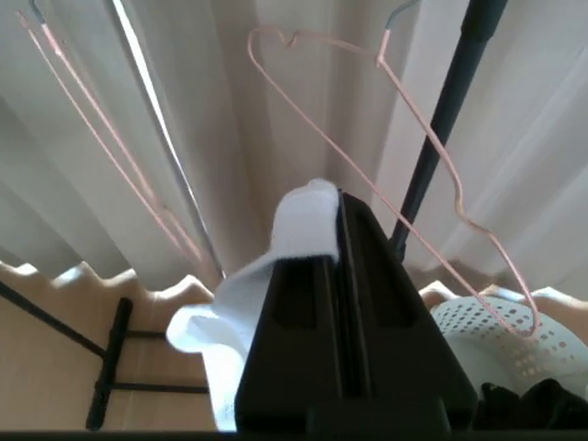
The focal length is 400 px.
Input: For the point at x=471, y=276 and the point at x=131, y=55, which is farther from the camera?
Output: point at x=471, y=276
Input: In terms of depth, which comes first from the camera: the point at x=103, y=330 or the point at x=515, y=404?
Output: point at x=515, y=404
Input: What distance separates the point at x=102, y=23 from the camera? Answer in cm. Leave out the unit.
Output: 56.6
